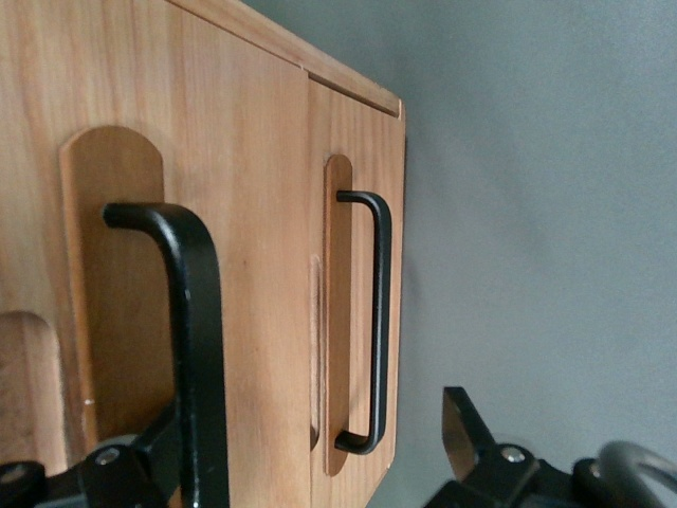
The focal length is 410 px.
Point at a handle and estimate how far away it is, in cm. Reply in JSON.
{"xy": [177, 230], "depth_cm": 10.3}
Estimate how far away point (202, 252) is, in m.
0.106
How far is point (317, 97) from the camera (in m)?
0.222
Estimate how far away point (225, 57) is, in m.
0.160
